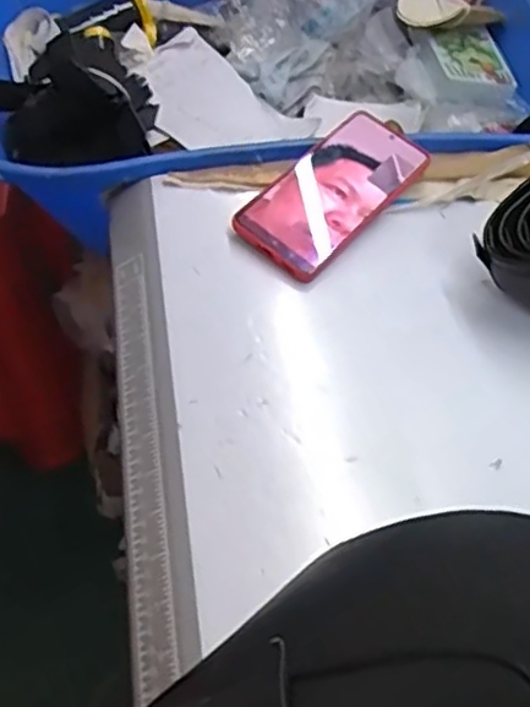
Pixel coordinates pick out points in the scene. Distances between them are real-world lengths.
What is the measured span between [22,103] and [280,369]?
0.363 metres

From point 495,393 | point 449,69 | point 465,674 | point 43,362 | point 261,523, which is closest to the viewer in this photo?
point 465,674

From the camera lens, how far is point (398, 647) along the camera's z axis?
0.890 ft

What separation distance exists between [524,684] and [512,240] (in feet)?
1.136

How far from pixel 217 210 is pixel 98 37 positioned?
15.87 inches

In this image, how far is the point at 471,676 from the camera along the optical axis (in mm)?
257

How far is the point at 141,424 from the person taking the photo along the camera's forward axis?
518 millimetres

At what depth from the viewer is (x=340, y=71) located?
2.971ft

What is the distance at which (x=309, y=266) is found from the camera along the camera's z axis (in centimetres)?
57.6

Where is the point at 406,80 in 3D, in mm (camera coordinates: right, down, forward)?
(164, -314, 869)

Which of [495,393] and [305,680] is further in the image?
[495,393]

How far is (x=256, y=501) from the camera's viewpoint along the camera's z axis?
0.484 metres

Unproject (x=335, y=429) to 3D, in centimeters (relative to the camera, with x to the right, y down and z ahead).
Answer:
(4.6, 4.7, 51.8)

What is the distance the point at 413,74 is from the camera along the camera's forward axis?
865 millimetres

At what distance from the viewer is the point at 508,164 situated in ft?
2.127

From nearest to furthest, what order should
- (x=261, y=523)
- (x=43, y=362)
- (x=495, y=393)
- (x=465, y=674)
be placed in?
(x=465, y=674), (x=261, y=523), (x=495, y=393), (x=43, y=362)

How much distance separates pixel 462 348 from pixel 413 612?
0.315 m

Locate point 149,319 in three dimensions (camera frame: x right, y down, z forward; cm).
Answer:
(-7.9, -2.5, 55.2)

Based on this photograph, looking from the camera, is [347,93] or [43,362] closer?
[347,93]

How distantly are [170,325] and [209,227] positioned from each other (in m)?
0.099

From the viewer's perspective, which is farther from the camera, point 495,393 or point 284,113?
point 284,113

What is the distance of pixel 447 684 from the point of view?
0.259 m

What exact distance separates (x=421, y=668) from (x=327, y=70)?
0.787 m
